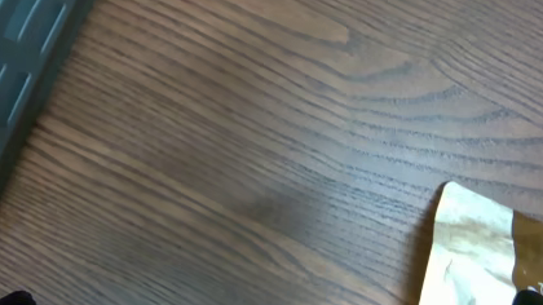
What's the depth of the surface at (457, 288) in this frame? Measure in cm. 22.1
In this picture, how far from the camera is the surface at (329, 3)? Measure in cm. 24.4
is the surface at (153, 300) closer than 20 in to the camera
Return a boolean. true
